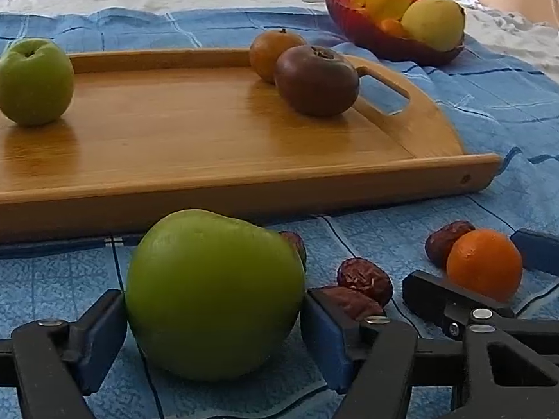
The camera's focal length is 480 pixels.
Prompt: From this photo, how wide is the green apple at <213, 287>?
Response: About 51 mm.

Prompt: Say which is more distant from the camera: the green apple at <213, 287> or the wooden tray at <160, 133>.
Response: The wooden tray.

